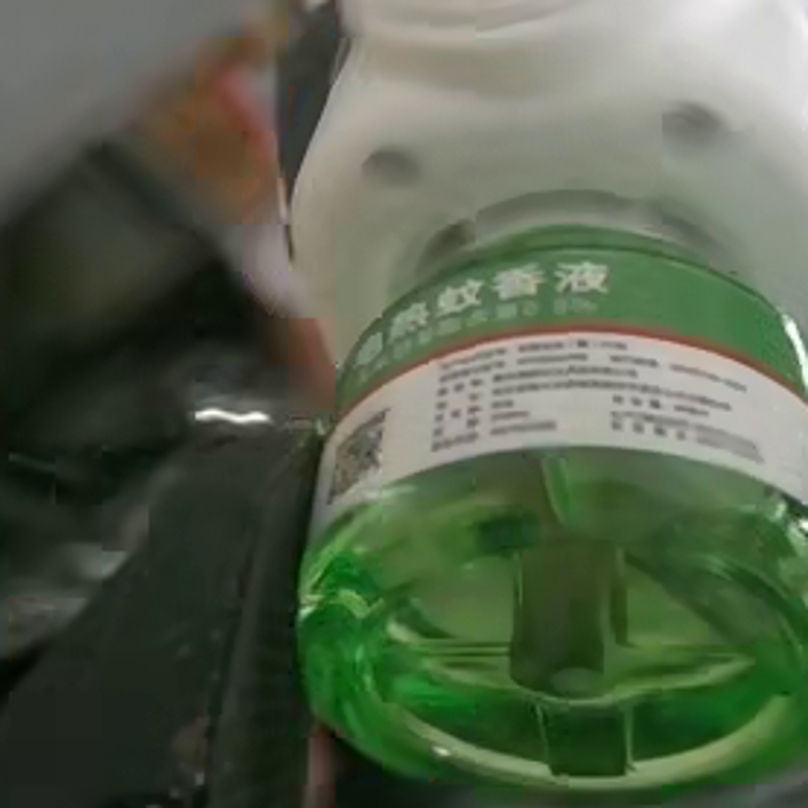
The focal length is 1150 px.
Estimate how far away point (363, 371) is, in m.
0.086
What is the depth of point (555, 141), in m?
0.096
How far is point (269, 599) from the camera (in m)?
0.073
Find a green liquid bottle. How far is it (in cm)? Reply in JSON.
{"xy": [581, 596], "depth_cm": 7.7}
